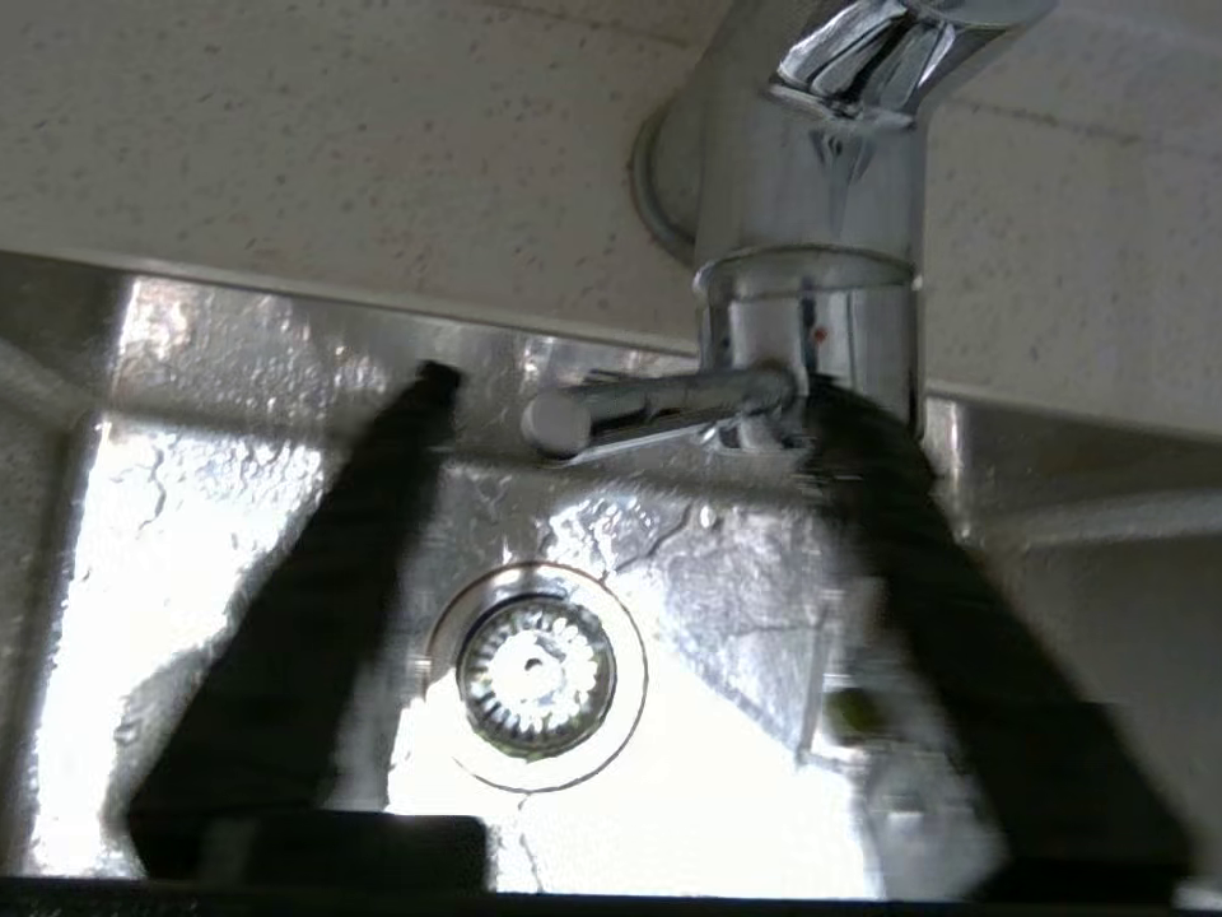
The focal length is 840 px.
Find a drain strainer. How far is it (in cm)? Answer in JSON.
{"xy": [533, 696], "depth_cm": 41.6}
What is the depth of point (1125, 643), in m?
0.353
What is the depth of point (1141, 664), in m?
0.346
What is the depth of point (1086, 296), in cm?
24.4
